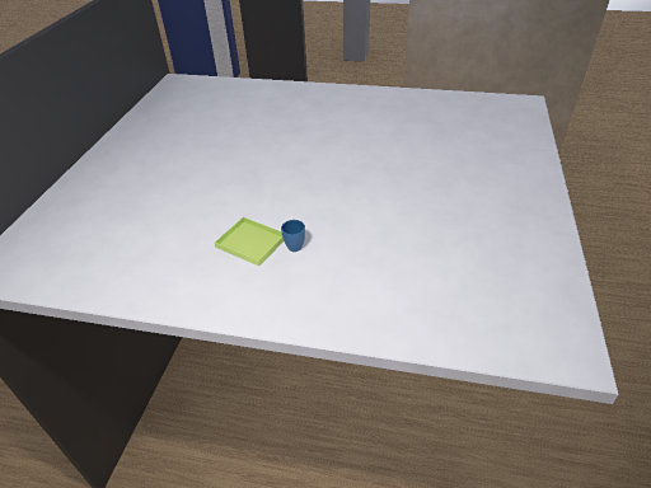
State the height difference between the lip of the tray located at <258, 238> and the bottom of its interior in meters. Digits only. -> 0.012
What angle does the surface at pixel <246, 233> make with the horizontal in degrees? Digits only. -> 0
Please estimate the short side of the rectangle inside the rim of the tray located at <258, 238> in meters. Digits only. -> 0.087
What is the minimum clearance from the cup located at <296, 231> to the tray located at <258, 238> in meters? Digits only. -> 0.010
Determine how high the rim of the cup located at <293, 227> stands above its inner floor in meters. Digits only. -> 0.048
